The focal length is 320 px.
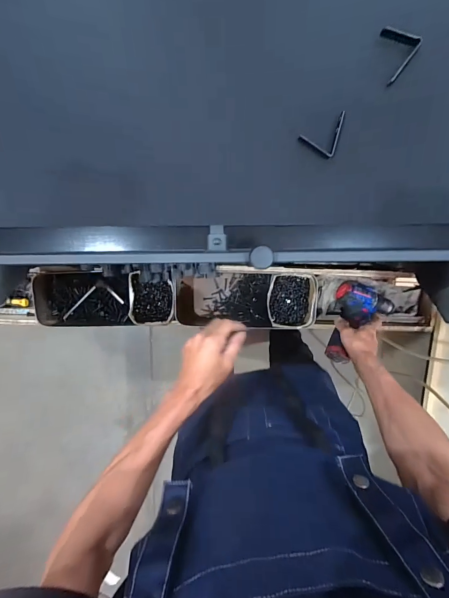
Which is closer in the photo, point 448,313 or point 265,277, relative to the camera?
point 448,313

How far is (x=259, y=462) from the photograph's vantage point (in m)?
0.384

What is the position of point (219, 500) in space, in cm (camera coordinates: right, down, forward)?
(-0.5, 20.0, 31.4)

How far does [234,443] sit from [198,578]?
0.724ft

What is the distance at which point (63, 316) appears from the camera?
0.747m

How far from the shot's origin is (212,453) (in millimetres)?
449

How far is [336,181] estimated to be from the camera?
22.39 inches

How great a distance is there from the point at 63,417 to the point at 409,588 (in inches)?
71.06

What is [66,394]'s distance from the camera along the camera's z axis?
1.636 meters

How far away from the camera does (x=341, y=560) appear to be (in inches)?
8.64

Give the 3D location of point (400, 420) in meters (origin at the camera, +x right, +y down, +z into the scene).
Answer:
(0.255, 0.177, 0.462)

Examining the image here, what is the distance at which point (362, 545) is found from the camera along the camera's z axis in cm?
23.6

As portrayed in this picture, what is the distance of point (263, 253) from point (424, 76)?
1.137ft

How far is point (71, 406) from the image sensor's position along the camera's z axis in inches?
65.02

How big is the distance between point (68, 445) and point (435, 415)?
5.605 ft

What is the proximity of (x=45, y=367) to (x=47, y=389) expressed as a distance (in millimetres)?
122

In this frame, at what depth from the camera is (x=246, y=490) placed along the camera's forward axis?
329 mm

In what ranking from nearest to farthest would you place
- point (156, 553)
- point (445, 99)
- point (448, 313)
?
point (156, 553), point (445, 99), point (448, 313)

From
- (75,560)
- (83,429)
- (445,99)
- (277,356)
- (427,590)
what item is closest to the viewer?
(427,590)

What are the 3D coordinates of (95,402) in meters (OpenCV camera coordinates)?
(-0.631, 0.512, 1.567)

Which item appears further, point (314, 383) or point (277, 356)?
point (277, 356)

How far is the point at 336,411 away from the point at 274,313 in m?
0.247

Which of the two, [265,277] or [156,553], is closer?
[156,553]
